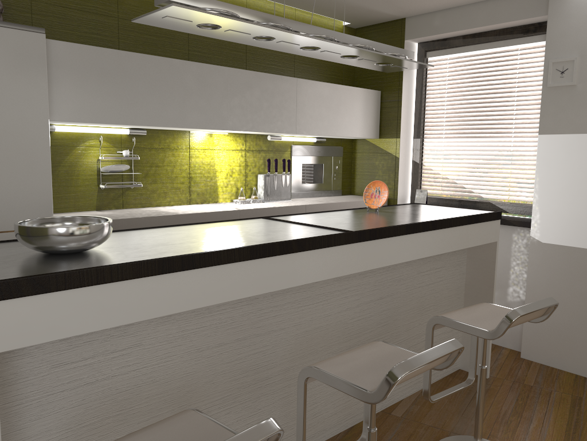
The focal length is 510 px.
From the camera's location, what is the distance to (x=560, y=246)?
3.53 metres

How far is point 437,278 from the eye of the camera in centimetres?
325

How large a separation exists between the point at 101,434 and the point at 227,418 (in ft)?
1.84

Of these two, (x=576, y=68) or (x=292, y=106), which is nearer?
(x=576, y=68)

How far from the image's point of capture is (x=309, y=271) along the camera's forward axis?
2140 mm

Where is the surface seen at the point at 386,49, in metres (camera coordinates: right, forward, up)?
(0.51, 2.77, 0.93)

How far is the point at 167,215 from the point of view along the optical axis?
3167 mm

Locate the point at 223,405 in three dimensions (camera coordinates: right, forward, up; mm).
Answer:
(-299, 2162, -786)

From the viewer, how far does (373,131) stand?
15.3 feet

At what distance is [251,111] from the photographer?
145 inches

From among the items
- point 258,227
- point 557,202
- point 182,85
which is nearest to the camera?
point 258,227

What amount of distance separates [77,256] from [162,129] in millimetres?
2061

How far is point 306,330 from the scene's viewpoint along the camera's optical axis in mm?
2463

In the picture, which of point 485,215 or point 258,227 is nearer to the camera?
point 258,227

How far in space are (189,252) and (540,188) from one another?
2.81 metres

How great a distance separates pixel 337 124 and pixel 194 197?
138 cm

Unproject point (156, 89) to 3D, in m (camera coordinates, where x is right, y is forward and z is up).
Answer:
(-0.85, 3.17, 0.82)

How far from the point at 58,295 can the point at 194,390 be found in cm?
81

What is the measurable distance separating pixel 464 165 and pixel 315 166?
4.24ft

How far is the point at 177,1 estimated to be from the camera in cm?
191

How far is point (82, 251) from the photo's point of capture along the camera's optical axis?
1.72m

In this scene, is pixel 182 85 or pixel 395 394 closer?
pixel 395 394

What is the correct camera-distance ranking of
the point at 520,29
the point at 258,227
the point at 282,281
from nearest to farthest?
the point at 282,281
the point at 258,227
the point at 520,29
